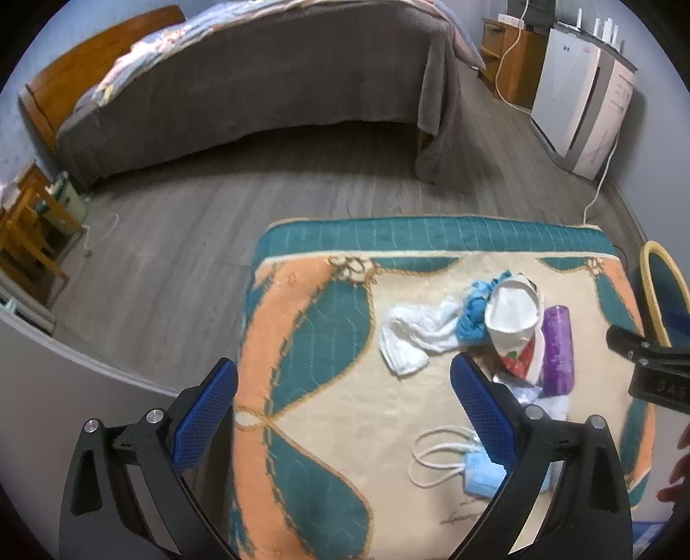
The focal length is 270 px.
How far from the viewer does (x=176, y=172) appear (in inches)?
32.13

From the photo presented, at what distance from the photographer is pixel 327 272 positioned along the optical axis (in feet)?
0.85

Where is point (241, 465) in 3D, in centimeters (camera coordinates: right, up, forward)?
(-9.1, -15.9, 18.0)

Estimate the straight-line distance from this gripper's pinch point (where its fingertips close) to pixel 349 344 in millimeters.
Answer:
103

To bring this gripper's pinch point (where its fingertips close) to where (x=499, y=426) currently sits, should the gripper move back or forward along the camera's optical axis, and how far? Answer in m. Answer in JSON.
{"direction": "back", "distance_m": 0.066}

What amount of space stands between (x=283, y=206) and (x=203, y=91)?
0.46 m

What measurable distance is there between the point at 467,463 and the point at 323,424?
12.5 centimetres

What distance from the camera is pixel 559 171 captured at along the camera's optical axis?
27.28 inches

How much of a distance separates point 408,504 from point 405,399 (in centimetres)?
9.6

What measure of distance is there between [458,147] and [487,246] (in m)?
0.68

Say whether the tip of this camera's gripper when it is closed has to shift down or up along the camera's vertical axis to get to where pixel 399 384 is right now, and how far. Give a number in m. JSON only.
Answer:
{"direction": "down", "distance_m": 0.051}

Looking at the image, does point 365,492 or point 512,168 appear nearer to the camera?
point 365,492

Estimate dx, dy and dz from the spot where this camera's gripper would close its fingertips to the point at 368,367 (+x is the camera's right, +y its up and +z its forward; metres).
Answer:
(0.020, -0.037, 0.090)

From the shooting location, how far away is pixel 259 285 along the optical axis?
0.27 m

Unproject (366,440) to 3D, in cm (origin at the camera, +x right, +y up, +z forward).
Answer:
(1.7, -12.7, 18.9)

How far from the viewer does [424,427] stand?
0.624ft

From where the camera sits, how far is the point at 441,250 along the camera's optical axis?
262 millimetres

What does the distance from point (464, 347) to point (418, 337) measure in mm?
47

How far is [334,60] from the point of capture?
459mm

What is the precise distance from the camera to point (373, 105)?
1.768 feet

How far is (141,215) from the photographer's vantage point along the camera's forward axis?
0.72 m

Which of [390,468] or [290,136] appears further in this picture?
[290,136]

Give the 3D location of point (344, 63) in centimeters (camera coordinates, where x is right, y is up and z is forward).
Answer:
(-0.2, 51.7, 46.2)

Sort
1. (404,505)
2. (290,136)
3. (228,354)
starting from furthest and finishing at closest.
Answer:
(290,136) > (228,354) > (404,505)

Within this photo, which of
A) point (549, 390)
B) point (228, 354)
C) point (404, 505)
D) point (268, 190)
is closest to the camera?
point (404, 505)

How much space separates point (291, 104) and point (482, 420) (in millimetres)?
751
